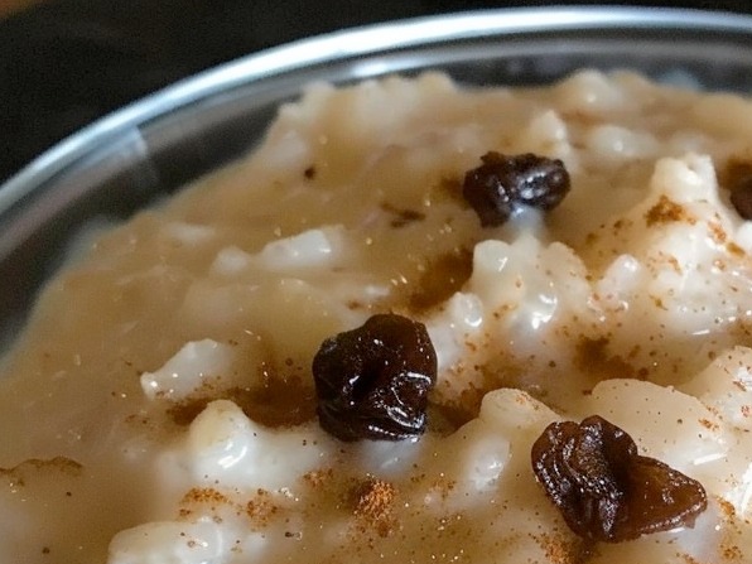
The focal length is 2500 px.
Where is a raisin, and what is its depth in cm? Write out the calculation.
Pixel: (611, 483)
Edges: (534, 447), (695, 519)
Apparent size = sqrt((695 - 534)^2 + (519 - 447)^2) = 176 px
Real size: about 1.6 cm
Depth = focal length * real size / apparent size = 2500 * 1.6 / 176 = 22.7 cm
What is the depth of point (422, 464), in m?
0.235
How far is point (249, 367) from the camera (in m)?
0.248
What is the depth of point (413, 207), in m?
0.269
